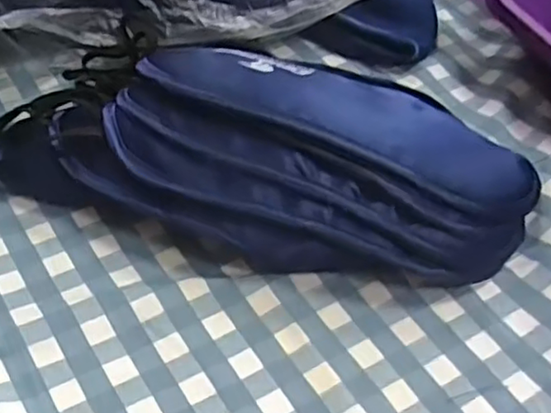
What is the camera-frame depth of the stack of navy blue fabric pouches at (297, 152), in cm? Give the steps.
Edge pixels: (105, 124), (535, 206)
Actual span across the view ≈ 18.2 cm
Span in pixels = √((535 − 105)² + (206 − 124)²) = 438 px
Focal length ≈ 670 px
Distance from the camera = focal length × actual span / span in pixels = 670 × 18.2 / 438 = 27.8 cm
